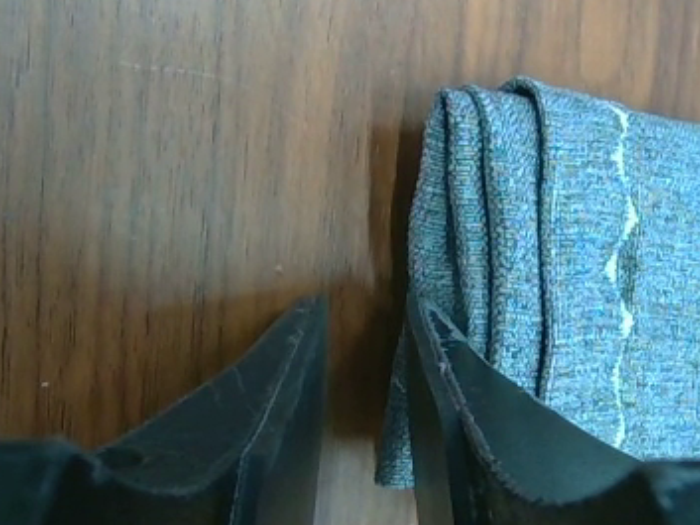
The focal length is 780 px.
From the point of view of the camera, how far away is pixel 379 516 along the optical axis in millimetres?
166

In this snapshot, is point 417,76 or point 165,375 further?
point 417,76

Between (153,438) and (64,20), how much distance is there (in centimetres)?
7.9

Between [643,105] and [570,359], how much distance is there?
8.3 cm

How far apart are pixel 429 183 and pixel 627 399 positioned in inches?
2.35

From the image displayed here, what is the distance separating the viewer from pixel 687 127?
16.7 centimetres

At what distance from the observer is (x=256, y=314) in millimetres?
149

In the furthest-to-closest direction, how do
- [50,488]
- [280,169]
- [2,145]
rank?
[280,169], [2,145], [50,488]

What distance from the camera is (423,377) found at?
0.389ft

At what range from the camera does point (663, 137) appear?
160 mm

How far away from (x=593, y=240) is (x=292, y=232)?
0.189 feet

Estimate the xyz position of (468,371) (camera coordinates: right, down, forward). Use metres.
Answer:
(0.016, 0.014, 0.105)

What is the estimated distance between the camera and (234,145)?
14.4 centimetres

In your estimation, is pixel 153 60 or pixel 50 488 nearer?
pixel 50 488

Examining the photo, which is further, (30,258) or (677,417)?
(677,417)

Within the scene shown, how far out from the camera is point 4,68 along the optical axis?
0.125m

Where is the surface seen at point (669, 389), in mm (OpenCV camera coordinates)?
(66, 26, 162)

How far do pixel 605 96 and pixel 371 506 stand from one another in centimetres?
11.1

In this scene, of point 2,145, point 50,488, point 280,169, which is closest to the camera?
point 50,488

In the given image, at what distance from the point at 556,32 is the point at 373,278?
0.244ft

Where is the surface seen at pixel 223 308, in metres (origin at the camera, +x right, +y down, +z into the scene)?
(-0.023, 0.008, 0.146)

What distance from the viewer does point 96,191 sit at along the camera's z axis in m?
0.133

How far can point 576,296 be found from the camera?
0.476 feet
